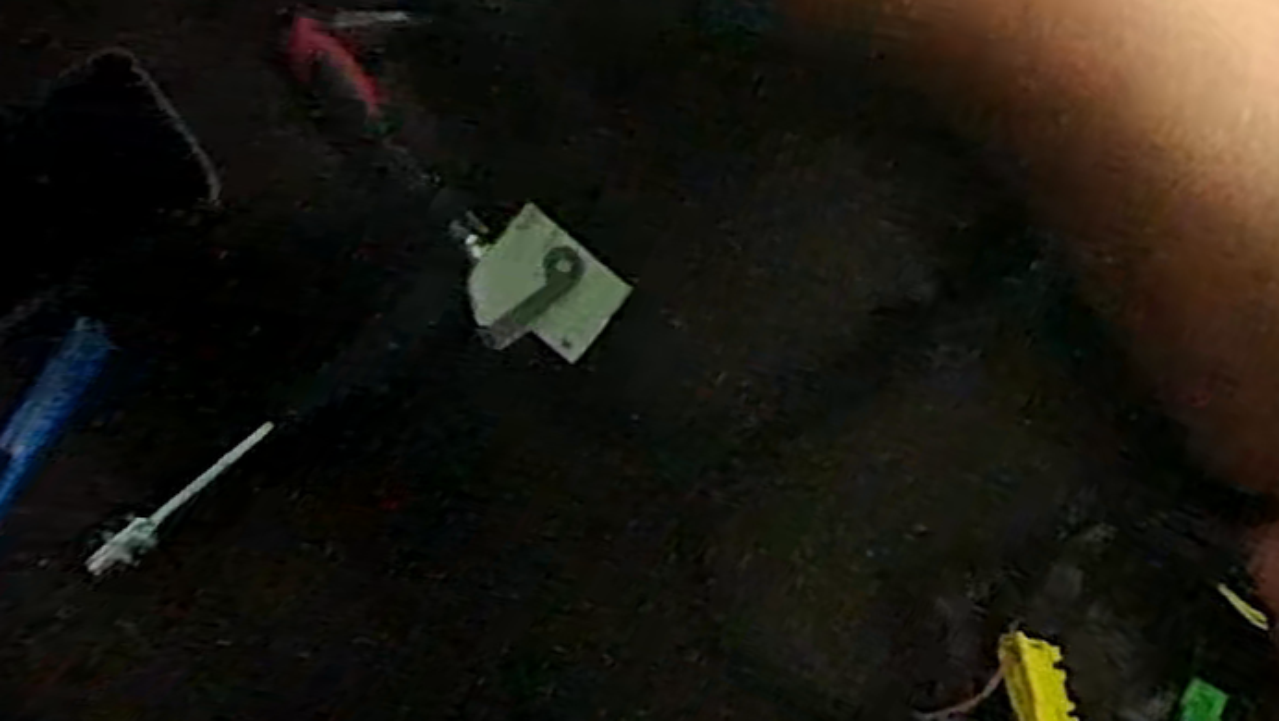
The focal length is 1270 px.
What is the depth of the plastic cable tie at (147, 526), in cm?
44.4
